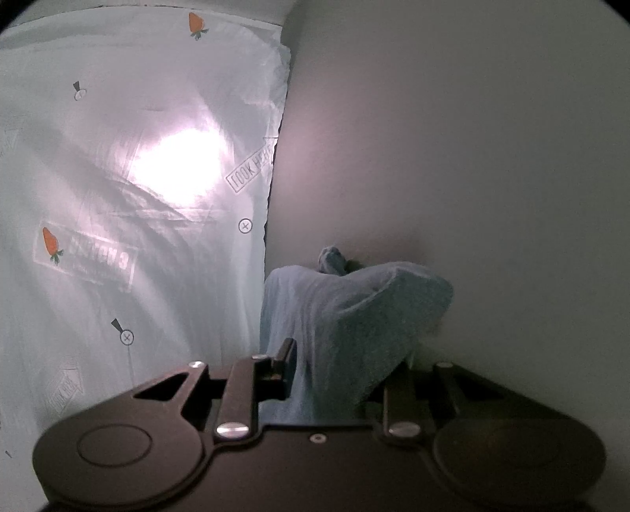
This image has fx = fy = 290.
Please tell me whether the printed plastic sheet at [117, 196] or the spot at pixel [412, 195] is farther from the camera. the printed plastic sheet at [117, 196]
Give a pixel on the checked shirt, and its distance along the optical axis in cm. can't see any checked shirt
What's the camera depth reading for the spot at pixel [277, 150]? approx. 52.3 centimeters
Identify the one closer to the camera: the spot at pixel [120, 381] or the spot at pixel [525, 299]. the spot at pixel [525, 299]
